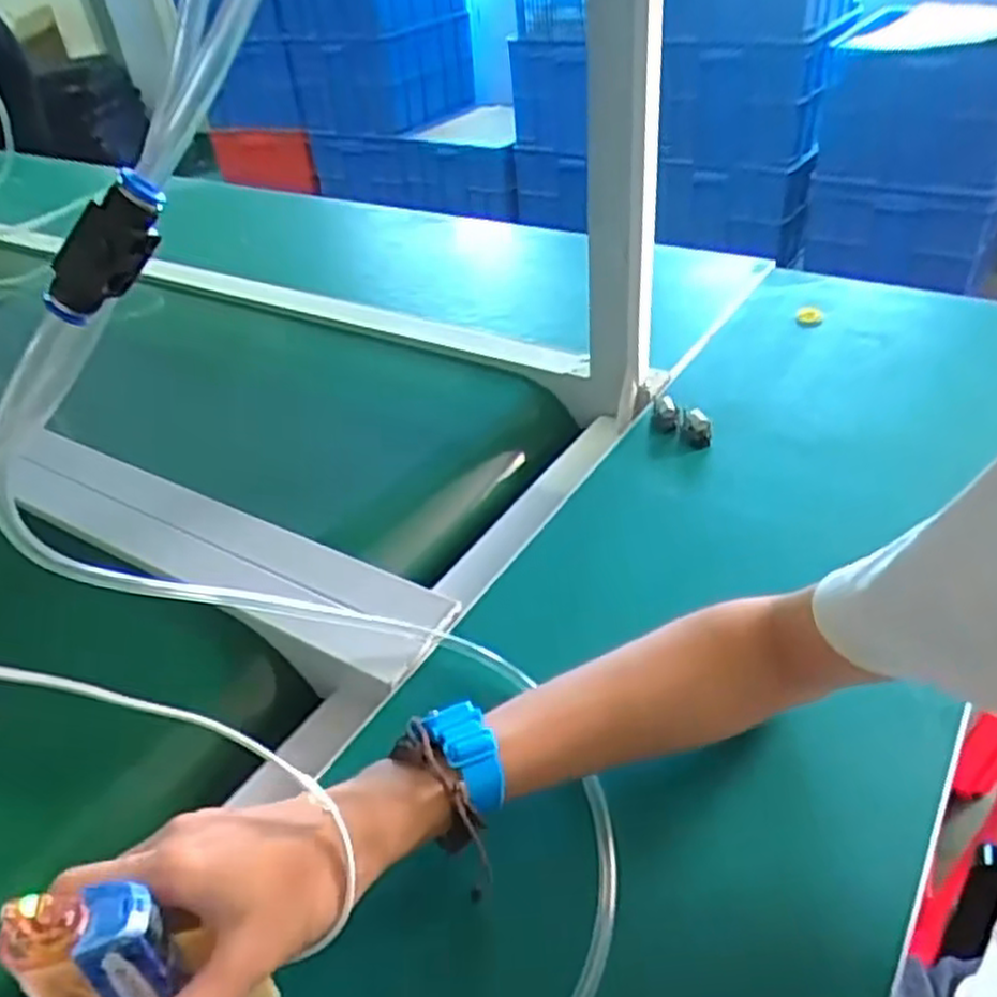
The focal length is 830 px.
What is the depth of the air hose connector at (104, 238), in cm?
24.6
